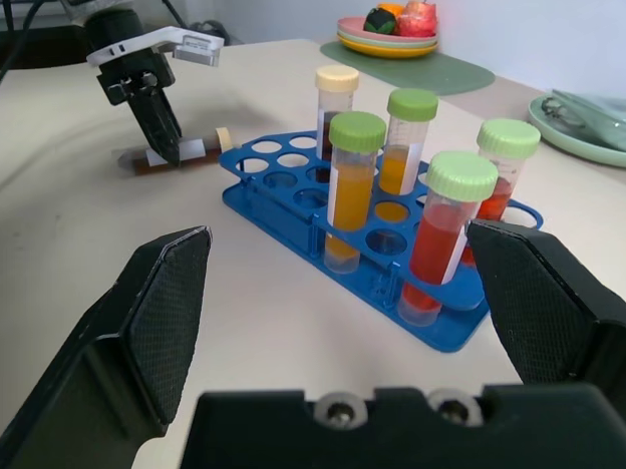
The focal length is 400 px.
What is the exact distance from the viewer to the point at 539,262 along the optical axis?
0.239 ft

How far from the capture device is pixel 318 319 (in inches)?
11.15

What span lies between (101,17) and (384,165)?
0.263 meters

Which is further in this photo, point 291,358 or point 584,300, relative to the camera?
point 291,358

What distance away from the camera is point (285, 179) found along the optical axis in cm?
35.6

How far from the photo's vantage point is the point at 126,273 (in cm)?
7.1

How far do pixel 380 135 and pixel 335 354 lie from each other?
0.145m

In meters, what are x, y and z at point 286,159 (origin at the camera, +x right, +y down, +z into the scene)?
(-0.028, -0.079, 0.416)

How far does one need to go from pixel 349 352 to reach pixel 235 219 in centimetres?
16.8

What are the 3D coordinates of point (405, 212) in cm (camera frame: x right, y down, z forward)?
(7.5, -1.8, 32.1)

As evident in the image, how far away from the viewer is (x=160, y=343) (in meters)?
0.070

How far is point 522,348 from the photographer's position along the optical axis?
79 millimetres

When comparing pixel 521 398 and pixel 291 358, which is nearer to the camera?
pixel 521 398

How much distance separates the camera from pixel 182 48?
1.113 feet

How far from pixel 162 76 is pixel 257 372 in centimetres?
27.3

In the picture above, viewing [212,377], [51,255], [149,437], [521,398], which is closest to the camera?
[521,398]

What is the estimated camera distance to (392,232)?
296 mm

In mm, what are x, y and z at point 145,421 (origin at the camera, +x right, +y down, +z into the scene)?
(-29, 33, 69)

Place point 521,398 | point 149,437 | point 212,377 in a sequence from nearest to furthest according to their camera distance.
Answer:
point 521,398
point 149,437
point 212,377

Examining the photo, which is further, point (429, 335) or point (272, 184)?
point (272, 184)

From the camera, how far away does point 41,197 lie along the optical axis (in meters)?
0.374

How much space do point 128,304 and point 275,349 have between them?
0.208m
